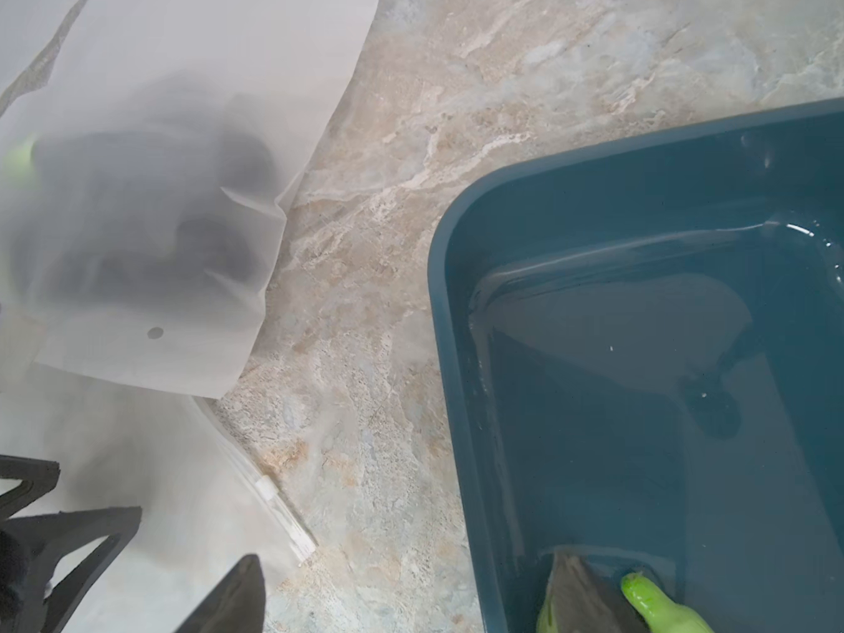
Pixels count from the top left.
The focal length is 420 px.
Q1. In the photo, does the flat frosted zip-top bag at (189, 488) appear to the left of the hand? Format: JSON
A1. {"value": true}

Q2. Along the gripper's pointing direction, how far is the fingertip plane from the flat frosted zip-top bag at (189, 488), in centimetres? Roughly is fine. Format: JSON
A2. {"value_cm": 11}

